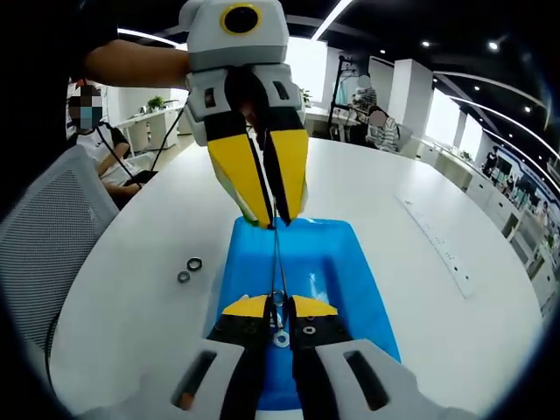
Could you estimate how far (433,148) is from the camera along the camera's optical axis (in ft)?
6.68

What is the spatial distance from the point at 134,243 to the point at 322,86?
4391 mm

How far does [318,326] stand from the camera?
7.2cm

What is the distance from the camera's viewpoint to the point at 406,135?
1.67 meters

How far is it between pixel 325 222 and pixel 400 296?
0.441 feet

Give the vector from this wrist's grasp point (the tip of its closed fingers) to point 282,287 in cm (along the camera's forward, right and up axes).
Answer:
(5.5, -0.3, -1.4)

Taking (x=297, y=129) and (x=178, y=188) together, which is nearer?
(x=297, y=129)

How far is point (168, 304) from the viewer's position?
145mm

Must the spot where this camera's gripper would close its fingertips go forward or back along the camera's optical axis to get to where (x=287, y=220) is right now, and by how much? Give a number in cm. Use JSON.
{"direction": "back", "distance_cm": 4.2}

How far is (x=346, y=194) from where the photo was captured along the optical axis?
1.172 feet

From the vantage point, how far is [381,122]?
1.74 metres

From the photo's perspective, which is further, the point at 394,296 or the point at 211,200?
the point at 211,200

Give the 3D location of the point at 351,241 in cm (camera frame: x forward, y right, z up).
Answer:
(17.9, 7.2, -2.8)

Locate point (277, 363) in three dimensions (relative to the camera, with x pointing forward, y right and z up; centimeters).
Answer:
(11.6, -0.3, -12.3)

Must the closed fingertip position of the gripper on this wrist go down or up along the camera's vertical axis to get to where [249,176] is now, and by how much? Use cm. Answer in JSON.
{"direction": "up", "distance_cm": 7.9}

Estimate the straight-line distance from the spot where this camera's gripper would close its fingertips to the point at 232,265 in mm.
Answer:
52

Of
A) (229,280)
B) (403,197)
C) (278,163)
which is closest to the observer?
(278,163)

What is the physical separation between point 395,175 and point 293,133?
55.7 centimetres

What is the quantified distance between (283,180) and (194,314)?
151mm

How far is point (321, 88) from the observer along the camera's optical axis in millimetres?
3360

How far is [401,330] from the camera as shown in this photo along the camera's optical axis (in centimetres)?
13.9

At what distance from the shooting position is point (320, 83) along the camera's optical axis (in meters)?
3.30

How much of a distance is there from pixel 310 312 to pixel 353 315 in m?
0.09

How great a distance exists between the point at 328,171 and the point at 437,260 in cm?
32.0

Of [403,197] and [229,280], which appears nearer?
[229,280]

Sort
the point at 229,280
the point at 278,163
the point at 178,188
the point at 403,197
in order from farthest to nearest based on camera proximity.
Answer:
1. the point at 403,197
2. the point at 178,188
3. the point at 229,280
4. the point at 278,163

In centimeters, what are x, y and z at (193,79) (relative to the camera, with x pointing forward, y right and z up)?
(9.7, -6.4, 9.8)
